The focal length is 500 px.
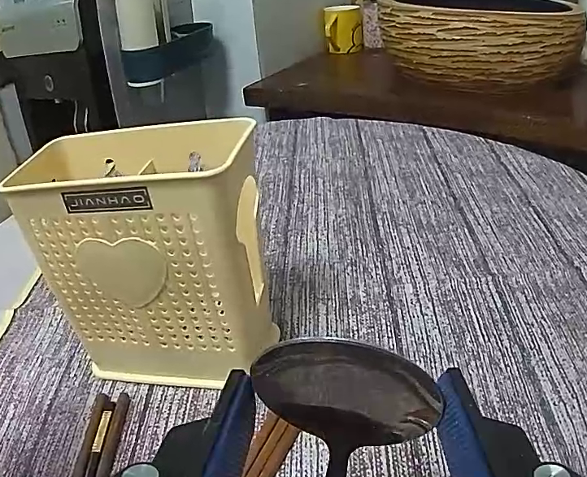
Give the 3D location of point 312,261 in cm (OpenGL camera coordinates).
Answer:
(1.6, -1.9, -41.6)

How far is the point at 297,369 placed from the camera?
0.111m

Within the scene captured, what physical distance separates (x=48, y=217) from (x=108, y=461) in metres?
0.146

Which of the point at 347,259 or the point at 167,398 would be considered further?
the point at 347,259

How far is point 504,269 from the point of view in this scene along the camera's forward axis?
37.7 cm

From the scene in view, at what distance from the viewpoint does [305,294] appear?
0.383m

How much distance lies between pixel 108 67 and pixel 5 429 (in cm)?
69.7

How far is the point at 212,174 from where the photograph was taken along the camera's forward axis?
222mm

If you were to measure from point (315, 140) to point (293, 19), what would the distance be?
1.632ft

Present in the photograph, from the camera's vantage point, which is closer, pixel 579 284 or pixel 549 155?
pixel 579 284

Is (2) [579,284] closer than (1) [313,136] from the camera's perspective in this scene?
Yes

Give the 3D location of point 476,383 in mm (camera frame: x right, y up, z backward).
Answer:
(113, -90, -288)

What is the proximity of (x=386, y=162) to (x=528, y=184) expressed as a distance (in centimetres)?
16.2

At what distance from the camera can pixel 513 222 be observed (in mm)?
433

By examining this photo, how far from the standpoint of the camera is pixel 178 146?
291 mm

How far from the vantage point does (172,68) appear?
0.842 metres

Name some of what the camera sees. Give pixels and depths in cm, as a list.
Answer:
- spoon [345,397]: 10.8 cm
- holder [150,267]: 26.0 cm

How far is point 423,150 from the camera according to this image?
57.6cm
